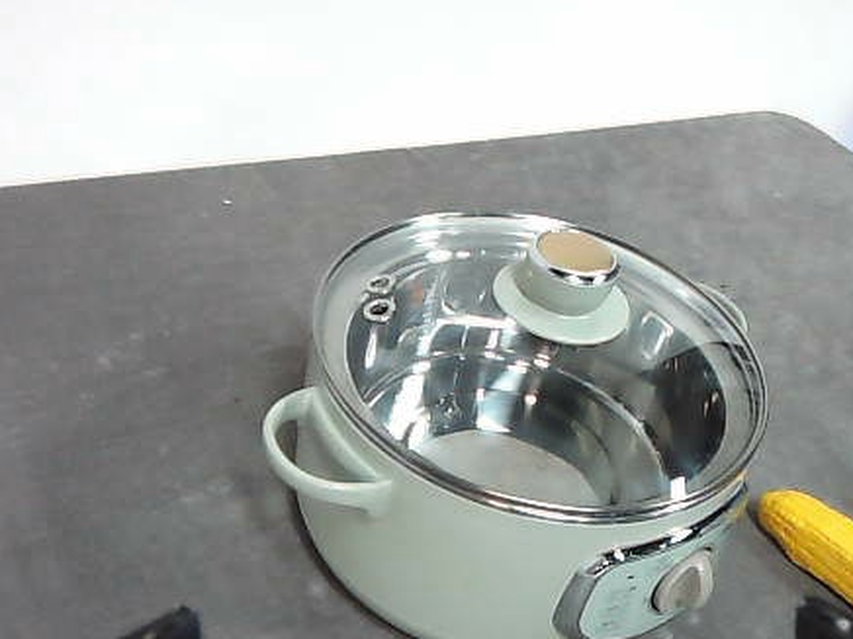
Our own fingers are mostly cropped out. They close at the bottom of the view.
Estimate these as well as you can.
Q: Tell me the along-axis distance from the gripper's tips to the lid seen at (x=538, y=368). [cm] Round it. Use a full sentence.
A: Along where the gripper points, the separation between its tips and the lid seen at (x=538, y=368) is 42 centimetres.
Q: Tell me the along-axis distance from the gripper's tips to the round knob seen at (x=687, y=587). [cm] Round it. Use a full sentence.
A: Along where the gripper points, the separation between its tips and the round knob seen at (x=687, y=587) is 27 centimetres.
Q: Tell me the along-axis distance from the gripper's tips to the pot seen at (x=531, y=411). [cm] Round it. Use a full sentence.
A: Along where the gripper points, the separation between its tips and the pot seen at (x=531, y=411) is 44 centimetres.
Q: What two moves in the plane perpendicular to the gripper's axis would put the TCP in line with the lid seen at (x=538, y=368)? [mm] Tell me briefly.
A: Shift 25 millimetres right and 73 millimetres down.
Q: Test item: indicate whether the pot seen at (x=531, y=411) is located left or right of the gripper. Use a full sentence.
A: To line up with the pot seen at (x=531, y=411), the gripper must shift right.
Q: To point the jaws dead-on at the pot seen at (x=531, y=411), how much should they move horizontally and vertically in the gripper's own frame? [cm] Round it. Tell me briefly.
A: The gripper should go 2 centimetres right and 10 centimetres down.
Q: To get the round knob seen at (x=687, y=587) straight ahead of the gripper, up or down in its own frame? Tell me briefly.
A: Move down.
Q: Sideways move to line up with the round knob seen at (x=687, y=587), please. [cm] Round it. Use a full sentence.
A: The side-to-side move that centers the gripper on the round knob seen at (x=687, y=587) is 9 centimetres right.
